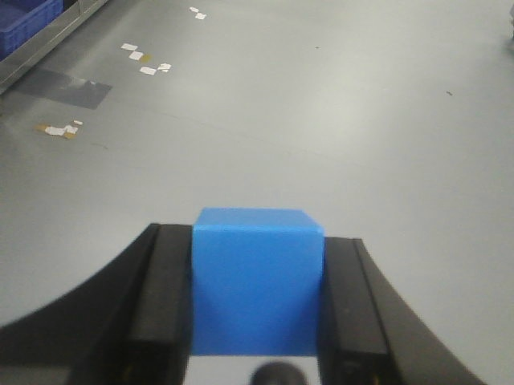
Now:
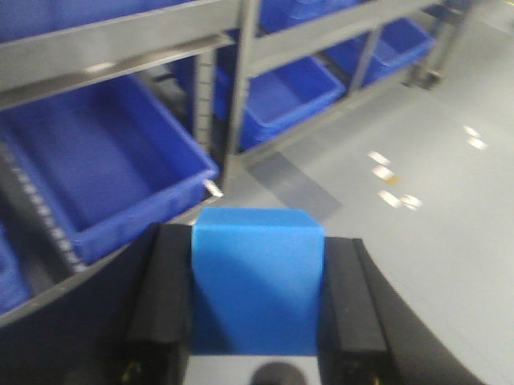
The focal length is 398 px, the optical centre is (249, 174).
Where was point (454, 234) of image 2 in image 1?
[353, 138]
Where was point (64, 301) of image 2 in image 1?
on the gripper
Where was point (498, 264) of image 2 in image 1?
[389, 154]
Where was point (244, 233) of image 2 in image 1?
moved
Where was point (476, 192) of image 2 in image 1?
[368, 105]
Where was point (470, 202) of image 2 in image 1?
[363, 113]
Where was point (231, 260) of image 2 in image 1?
moved
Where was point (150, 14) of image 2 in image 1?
out of view
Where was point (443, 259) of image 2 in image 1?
[346, 157]
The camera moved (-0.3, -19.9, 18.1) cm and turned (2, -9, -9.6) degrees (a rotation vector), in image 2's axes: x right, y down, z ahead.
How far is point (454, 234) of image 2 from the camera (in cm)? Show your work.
Match in image 1: (353, 138)
Lens distortion: small
Corrected for the turn = (353, 138) rotated by (-2, 9, 9.6) degrees = (426, 175)
Shift in y = 175 − 234 = -59 px
Pixels from centre = 175 − 174 = 1 px
Depth = (focal length × move down − pixels from centre × move ahead) ÷ shift = (398 × (-19.9) − 1 × 18.1) ÷ (-59) = (-7920.2 − 18.1) ÷ (-59) = -7938.3 ÷ (-59) = 134.5 cm
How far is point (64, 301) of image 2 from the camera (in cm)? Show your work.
Match in image 1: it moves with the camera, so can't triangulate
Depth ≈ 7.8 cm
